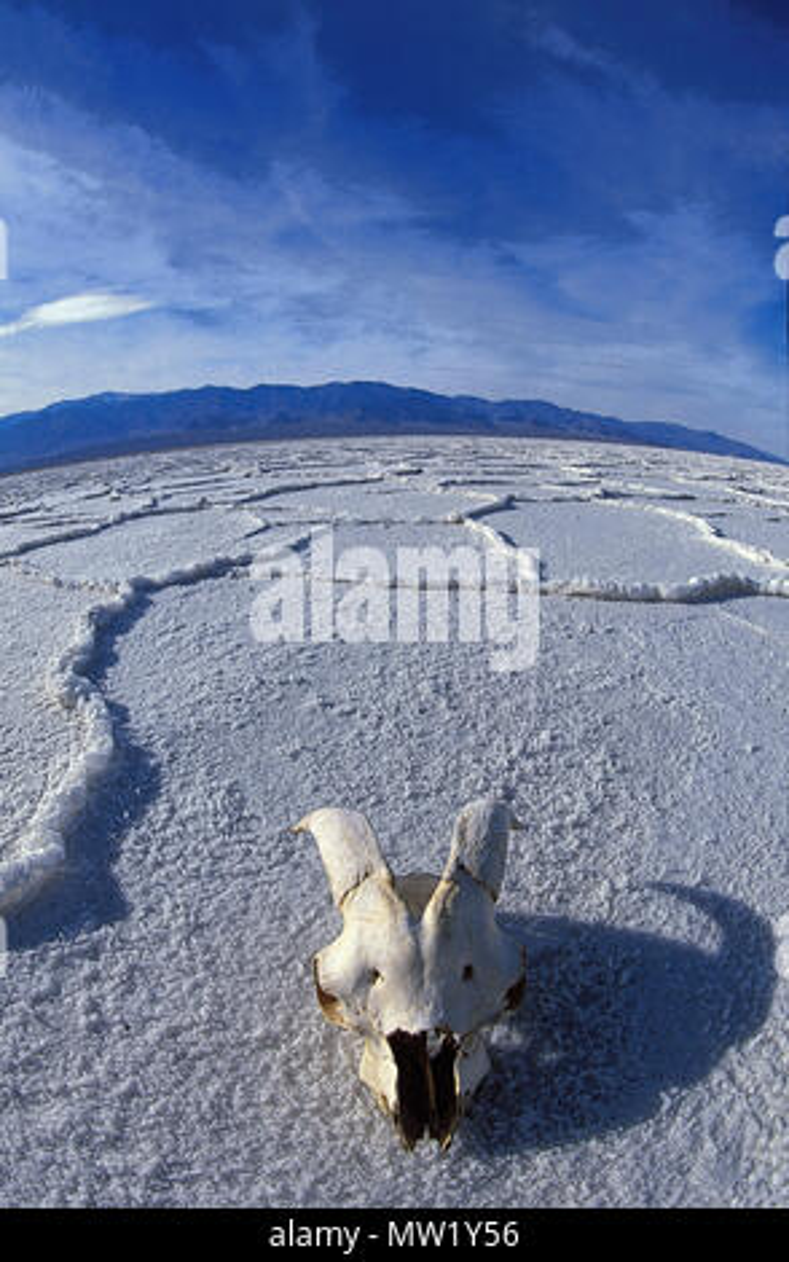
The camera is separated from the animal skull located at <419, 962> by 72 cm.
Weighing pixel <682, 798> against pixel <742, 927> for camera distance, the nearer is pixel <742, 927>.
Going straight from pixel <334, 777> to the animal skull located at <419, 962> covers 36 cm.
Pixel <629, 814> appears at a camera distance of 101 cm.
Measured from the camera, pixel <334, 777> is 106 cm away.
